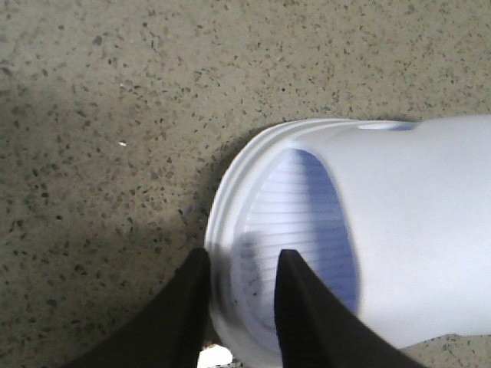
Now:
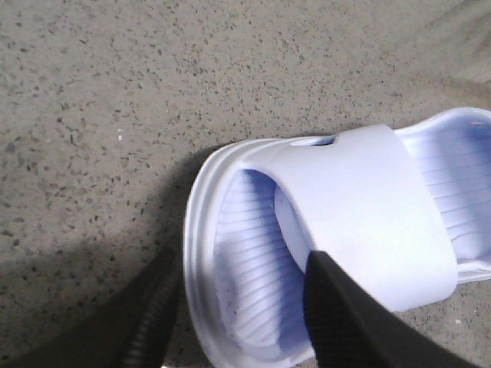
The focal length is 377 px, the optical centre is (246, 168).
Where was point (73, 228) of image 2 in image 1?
[138, 123]
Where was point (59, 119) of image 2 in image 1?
[144, 23]
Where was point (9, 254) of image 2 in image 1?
[80, 131]
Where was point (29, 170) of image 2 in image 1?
[110, 63]
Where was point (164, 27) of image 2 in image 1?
out of view
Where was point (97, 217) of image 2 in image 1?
[161, 119]
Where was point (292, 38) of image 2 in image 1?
out of view
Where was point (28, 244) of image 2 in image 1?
[97, 126]
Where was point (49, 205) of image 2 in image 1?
[121, 97]
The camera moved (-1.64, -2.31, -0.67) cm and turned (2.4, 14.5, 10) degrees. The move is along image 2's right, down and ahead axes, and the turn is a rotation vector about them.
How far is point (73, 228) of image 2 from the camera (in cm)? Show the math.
In image 1: (138, 123)
Lens distortion: small
Without the rotation = (138, 123) rotated by (-2.4, -14.5, -10) degrees = (19, 165)
Disparity in y = 165 − 228 = -63 px
Pixels from centre = 165 − 168 = -3 px
Depth = (focal length × move down − pixels from centre × move ahead) ÷ disparity = (377 × (-2.31) − (-3) × (-0.67)) ÷ (-63) = (-870.87 − 2.01) ÷ (-63) = -872.88 ÷ (-63) = 13.9 cm
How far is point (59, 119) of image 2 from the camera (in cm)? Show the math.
In image 1: (144, 23)
Lens distortion: small
Without the rotation = (144, 23) rotated by (-2.4, -14.5, -10) degrees = (8, 56)
Disparity in y = 56 − 119 = -63 px
Pixels from centre = 56 − 168 = -112 px
Depth = (focal length × move down − pixels from centre × move ahead) ÷ disparity = (377 × (-2.31) − (-112) × (-0.67)) ÷ (-63) = (-870.87 − 75.04) ÷ (-63) = -945.91 ÷ (-63) = 15.0 cm
